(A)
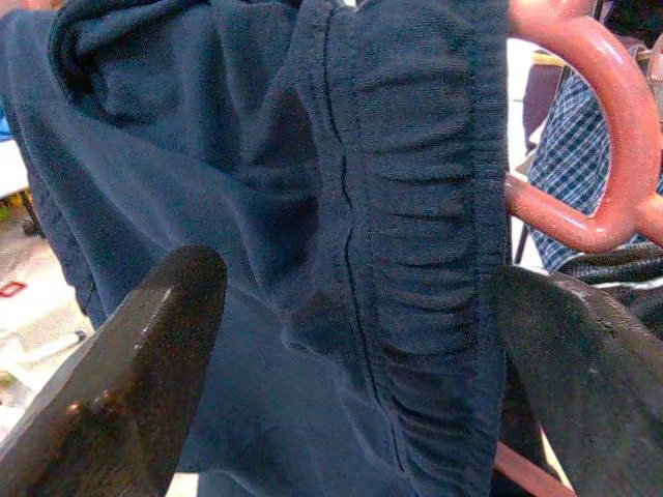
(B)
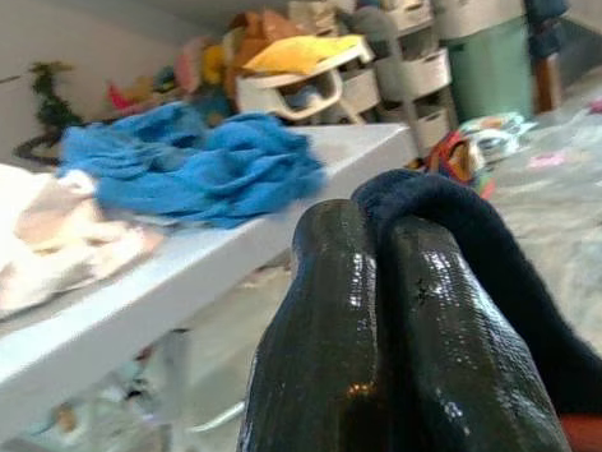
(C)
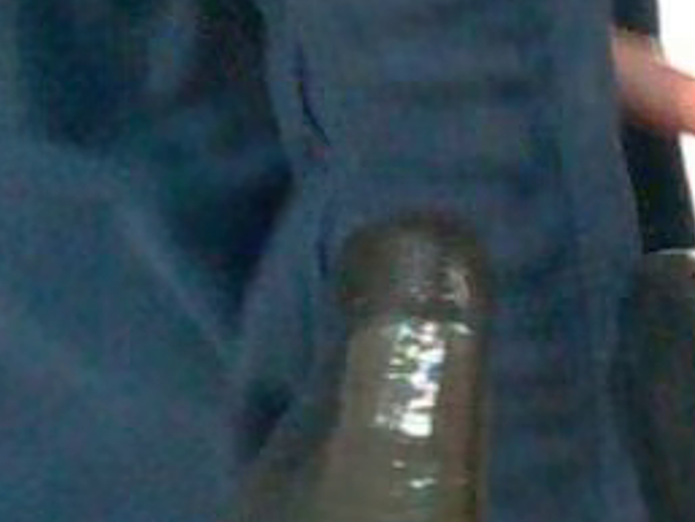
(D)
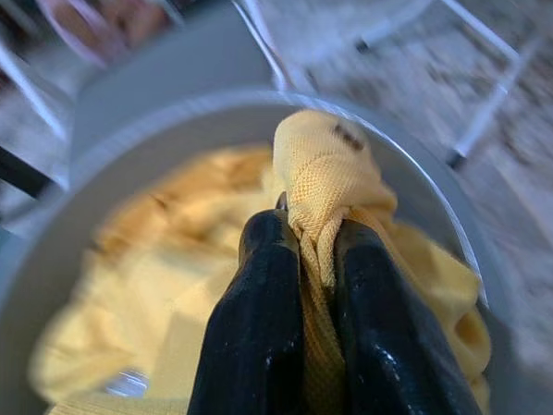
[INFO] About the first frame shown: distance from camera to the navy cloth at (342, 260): 112 mm
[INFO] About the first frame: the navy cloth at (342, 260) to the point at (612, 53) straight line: 74 mm
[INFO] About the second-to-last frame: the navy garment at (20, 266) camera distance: 173 mm
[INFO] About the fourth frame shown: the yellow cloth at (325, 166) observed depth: 88 mm
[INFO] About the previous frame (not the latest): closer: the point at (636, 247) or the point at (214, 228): the point at (636, 247)
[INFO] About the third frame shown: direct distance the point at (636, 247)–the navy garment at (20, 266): 98 mm
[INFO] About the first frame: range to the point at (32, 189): 169 mm
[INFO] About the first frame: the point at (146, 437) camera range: 62 mm
